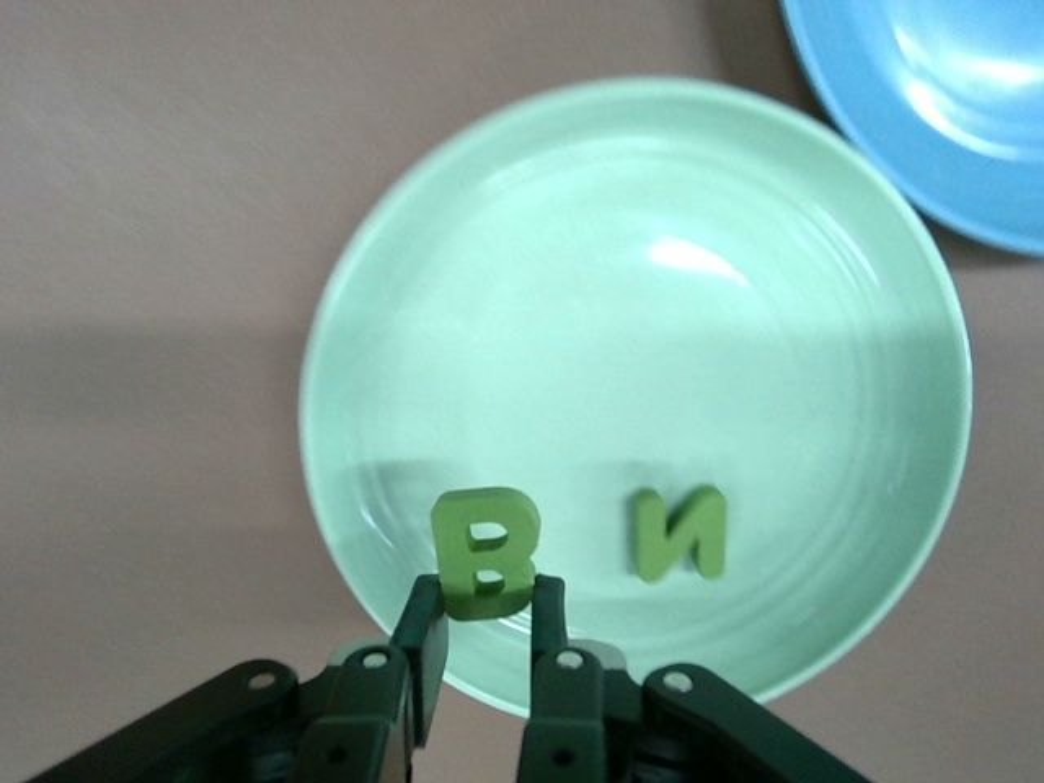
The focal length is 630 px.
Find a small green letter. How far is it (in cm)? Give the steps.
Location: (486, 529)
Opposite edges: (481, 488), (496, 617)
Span in the image = sqrt((496 - 481)^2 + (617 - 488)^2) = 130 px
Actual span: about 3.0 cm
Depth = focal length * actual span / span in the image = 630 * 3.0 / 130 = 14.5 cm
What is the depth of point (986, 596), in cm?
22.9
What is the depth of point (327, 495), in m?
0.188
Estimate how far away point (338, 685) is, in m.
0.111
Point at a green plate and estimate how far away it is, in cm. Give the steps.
Location: (654, 284)
Opposite edges: (318, 310), (966, 438)
Span in the image = sqrt((966 - 318)^2 + (438 - 310)^2) = 661 px
Actual span: about 19.2 cm
Depth = focal length * actual span / span in the image = 630 * 19.2 / 661 = 18.3 cm
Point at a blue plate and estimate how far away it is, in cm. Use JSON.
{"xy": [930, 82], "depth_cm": 18.5}
